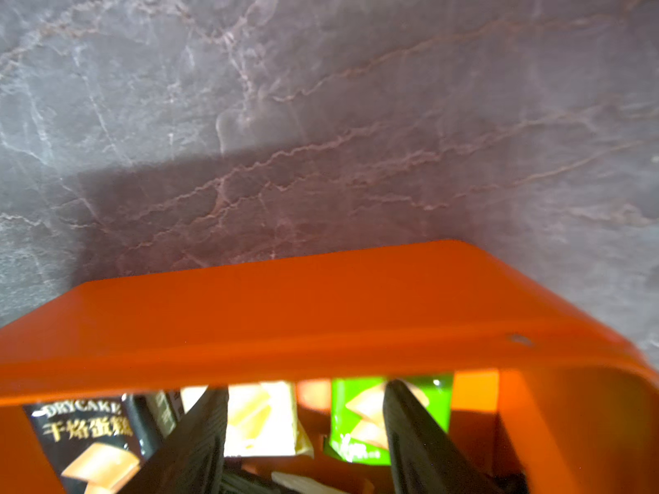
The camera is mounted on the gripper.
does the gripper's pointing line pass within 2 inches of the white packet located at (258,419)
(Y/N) Y
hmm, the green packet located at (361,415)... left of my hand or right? right
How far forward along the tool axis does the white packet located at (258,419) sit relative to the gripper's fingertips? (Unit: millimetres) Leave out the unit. 5
